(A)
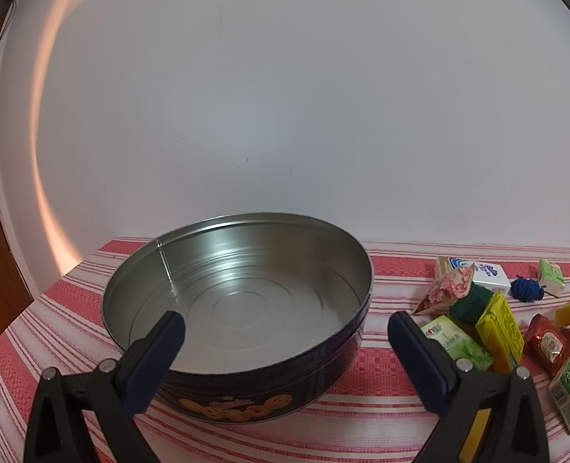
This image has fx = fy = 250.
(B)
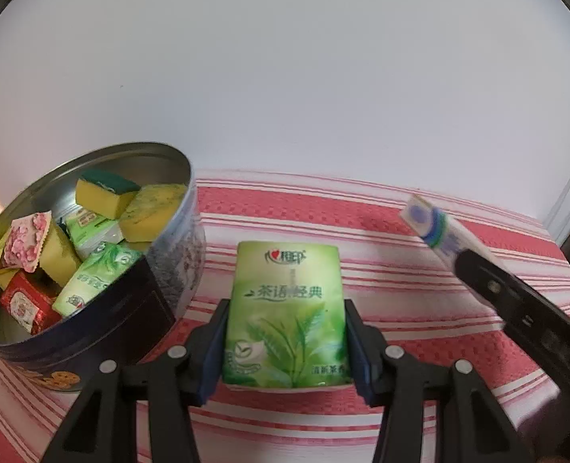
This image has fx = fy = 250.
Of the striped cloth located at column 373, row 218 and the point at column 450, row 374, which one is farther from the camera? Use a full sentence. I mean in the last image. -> For the point at column 450, row 374 versus the striped cloth located at column 373, row 218, the deeper object is the striped cloth located at column 373, row 218.
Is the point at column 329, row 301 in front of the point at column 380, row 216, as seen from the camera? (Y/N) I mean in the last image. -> Y
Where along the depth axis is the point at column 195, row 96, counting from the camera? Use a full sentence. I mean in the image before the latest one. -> The point at column 195, row 96 appears at a camera distance of 38.6 centimeters.
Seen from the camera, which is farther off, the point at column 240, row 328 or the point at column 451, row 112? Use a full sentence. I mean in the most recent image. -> Depth comparison of the point at column 240, row 328 and the point at column 451, row 112: the farther is the point at column 451, row 112.
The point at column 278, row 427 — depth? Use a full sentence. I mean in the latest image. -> The camera is separated from the point at column 278, row 427 by 11.5 centimeters.
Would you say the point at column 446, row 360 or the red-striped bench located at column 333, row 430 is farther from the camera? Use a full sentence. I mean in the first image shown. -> Out of the point at column 446, row 360 and the red-striped bench located at column 333, row 430, the one further from the camera is the red-striped bench located at column 333, row 430.
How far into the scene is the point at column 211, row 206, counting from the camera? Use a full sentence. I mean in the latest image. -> The point at column 211, row 206 sits 27.6 centimeters from the camera.
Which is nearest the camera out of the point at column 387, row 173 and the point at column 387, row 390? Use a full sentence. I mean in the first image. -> Between the point at column 387, row 173 and the point at column 387, row 390, the one more in the foreground is the point at column 387, row 390.
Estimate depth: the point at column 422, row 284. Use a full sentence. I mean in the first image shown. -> The point at column 422, row 284 has a depth from the camera of 27.9 centimeters.
